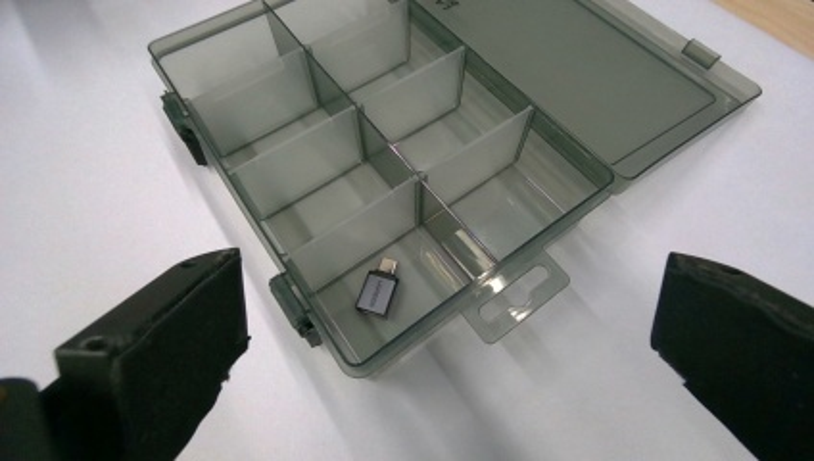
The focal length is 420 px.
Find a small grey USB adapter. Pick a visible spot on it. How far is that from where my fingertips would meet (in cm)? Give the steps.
Where the fingertips would meet: pixel (439, 254), depth: about 11.2 cm
Small grey USB adapter: pixel (377, 292), depth: about 18.4 cm
Forward = object depth - fingertip depth = 18.4 - 11.2 = 7.2 cm
Right of the fingertips: about -2.2 cm
Down from the fingertips: about 2.1 cm
Straight-line distance = sqrt(forward^2 + right^2 + down^2) = sqrt(7.2^2 + (-2.2)^2 + 2.1^2) = 7.8 cm
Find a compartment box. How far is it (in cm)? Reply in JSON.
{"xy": [394, 152], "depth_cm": 17.9}
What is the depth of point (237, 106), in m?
0.208
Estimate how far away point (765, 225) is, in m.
0.206
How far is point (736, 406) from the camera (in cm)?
7.1
